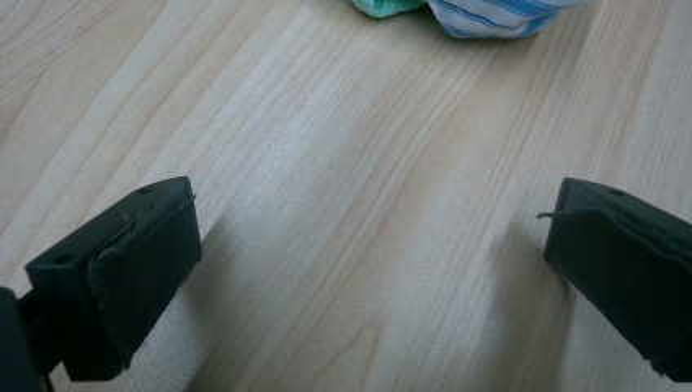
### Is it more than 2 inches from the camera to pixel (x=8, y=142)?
yes

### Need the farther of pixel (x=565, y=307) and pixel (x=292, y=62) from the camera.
pixel (x=292, y=62)

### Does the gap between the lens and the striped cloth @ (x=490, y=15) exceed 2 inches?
yes

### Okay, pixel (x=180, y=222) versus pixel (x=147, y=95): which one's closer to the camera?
pixel (x=180, y=222)

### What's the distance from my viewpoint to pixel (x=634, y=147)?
4.3 inches

